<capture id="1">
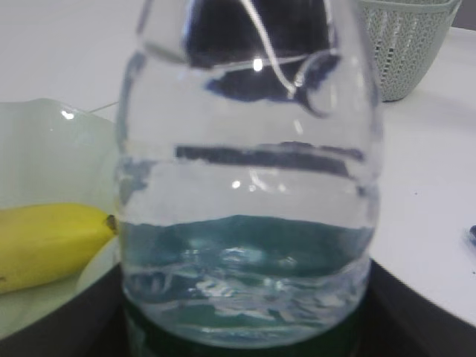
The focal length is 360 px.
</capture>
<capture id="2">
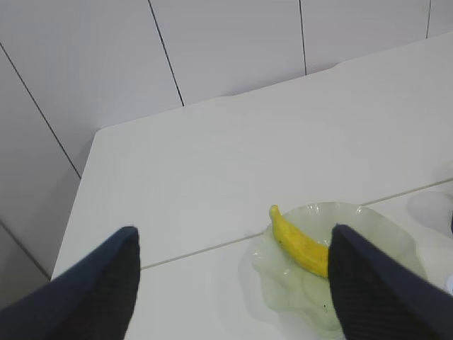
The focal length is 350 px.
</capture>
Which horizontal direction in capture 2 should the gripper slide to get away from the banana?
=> left
